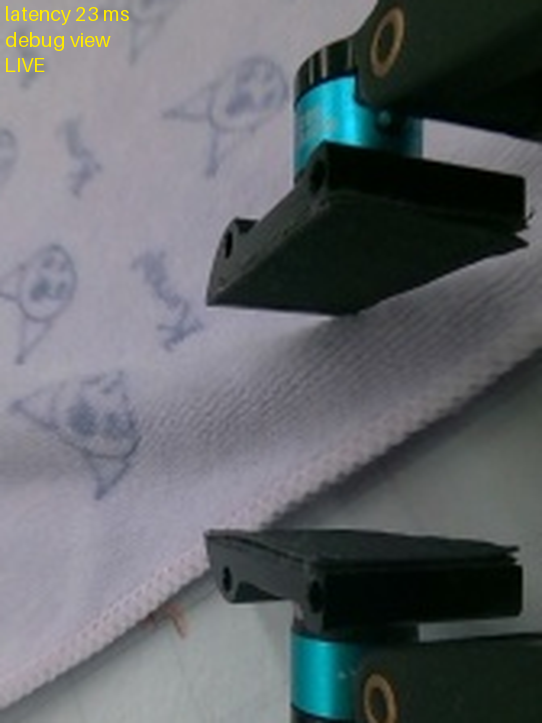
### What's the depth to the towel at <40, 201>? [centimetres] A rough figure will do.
19 cm

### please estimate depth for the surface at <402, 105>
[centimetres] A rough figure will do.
7 cm

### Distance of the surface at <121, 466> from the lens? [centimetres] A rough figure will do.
12 cm

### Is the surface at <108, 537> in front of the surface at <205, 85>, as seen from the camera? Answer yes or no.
yes

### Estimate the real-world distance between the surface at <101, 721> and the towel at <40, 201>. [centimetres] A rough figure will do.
13 cm

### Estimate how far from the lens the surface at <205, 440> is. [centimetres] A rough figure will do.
11 cm

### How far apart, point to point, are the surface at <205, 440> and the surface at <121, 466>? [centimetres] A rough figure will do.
2 cm

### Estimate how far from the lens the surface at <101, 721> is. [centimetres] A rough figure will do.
12 cm

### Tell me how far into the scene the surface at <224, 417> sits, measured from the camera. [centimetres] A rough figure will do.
11 cm

